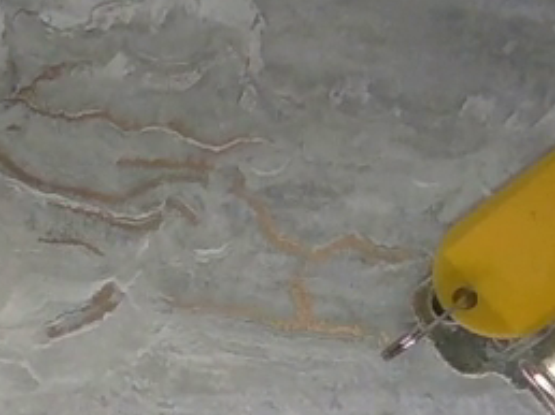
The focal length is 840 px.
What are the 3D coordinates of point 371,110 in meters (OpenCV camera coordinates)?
(0.016, -0.017, 0.160)

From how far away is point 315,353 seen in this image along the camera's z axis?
0.168 meters

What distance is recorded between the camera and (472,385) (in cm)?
15.7

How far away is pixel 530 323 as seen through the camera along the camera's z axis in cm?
14.8

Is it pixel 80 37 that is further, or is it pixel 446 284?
pixel 80 37

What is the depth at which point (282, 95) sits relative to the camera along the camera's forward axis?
0.546ft

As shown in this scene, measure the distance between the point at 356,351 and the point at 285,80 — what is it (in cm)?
5.4

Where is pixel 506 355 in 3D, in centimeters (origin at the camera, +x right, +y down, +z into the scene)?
(3.9, 2.6, 15.4)

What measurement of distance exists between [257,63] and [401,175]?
3.5 centimetres

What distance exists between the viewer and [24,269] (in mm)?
194

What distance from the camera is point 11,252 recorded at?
0.195m

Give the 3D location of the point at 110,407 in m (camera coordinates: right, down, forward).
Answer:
(-0.038, 0.046, 0.188)

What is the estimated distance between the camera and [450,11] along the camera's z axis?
15.4 centimetres

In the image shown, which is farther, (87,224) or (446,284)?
(87,224)

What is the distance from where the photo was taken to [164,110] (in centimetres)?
17.6

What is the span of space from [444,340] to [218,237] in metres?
0.048

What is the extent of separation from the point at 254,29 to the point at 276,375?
69 millimetres

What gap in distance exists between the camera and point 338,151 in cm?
16.3

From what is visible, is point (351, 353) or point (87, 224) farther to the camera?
point (87, 224)

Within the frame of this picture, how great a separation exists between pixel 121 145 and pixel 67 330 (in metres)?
0.046

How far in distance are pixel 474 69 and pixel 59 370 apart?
11.2cm
